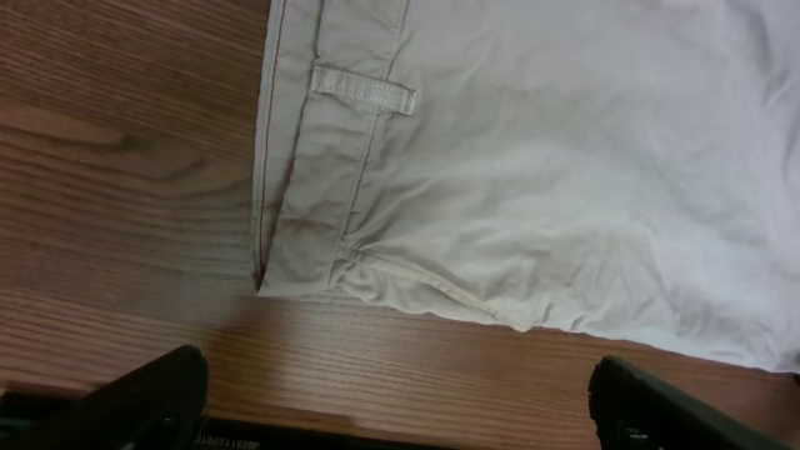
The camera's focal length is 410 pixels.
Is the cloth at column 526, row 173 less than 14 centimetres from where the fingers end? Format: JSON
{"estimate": false}
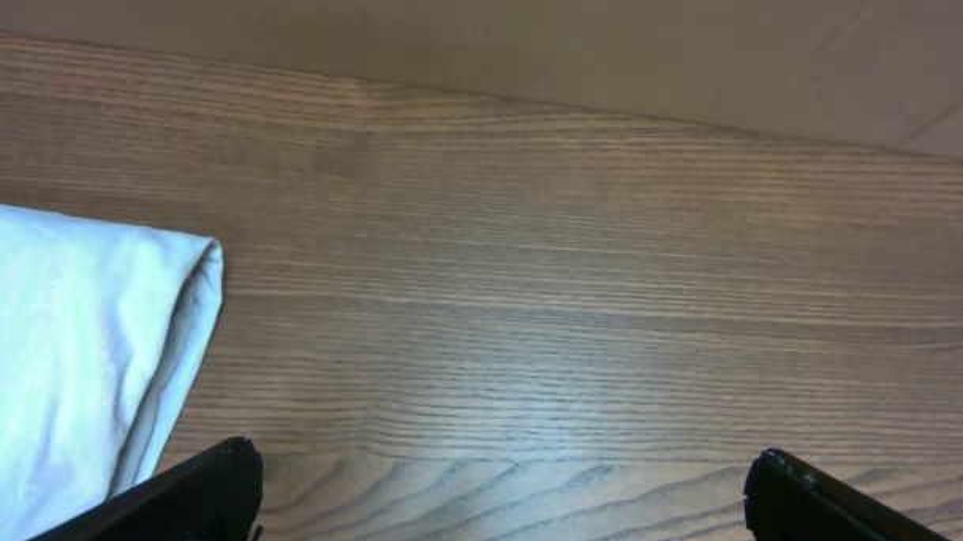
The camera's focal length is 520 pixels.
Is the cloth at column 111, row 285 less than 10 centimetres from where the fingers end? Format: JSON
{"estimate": false}
